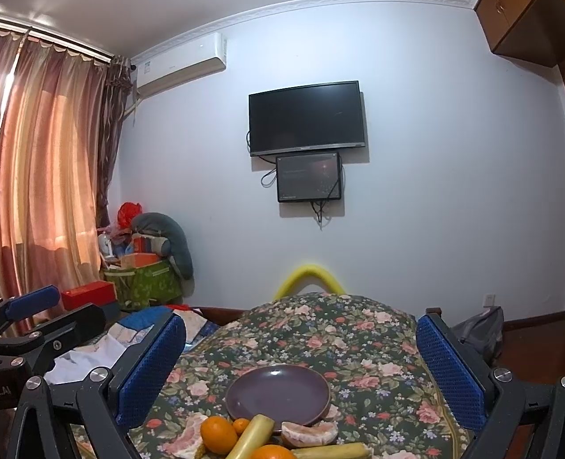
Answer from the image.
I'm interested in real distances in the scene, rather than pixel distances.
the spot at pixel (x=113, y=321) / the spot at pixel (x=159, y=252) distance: 2.5 feet.
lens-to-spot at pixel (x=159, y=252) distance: 6.0 feet.
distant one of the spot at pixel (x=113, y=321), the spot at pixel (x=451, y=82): The spot at pixel (x=451, y=82).
